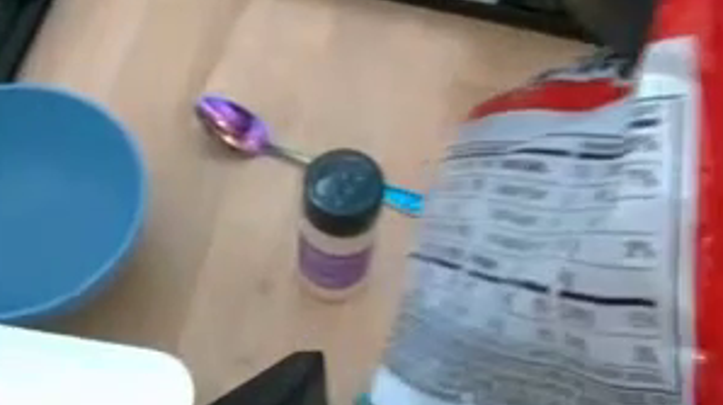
[request] Please tell me the depth of the spot at column 209, row 340 as seen from the camera. Report lengths in centimeters. A rough figure will do.
[reply] 49 cm
[request] Please tell me the depth of the ramen packet at pixel column 627, row 299 as seen from the camera. Report lengths in centimeters. A rough figure will do.
[reply] 9 cm
[request] Please tell me the depth of the spot at column 544, row 398 as seen from the camera. Report lengths in centimeters. A rough figure will do.
[reply] 10 cm
[request] Please tell me the depth of the spot at column 200, row 112 as seen from the camera. Report lengths in centimeters. A rough figure will do.
[reply] 55 cm
[request] Please tell me the depth of the spot at column 158, row 93 as seen from the camera. Report lengths in centimeters. A rough figure will do.
[reply] 58 cm
[request] Please tell me the depth of the spot at column 712, row 350 as seen from the camera. Report lengths in centimeters. A rough figure will do.
[reply] 8 cm
[request] Roughly how far is the spot at column 209, row 340 from the ramen packet at pixel column 627, row 299 in the actual scene? Report lengths in centimeters. A rough figure will do.
[reply] 43 cm
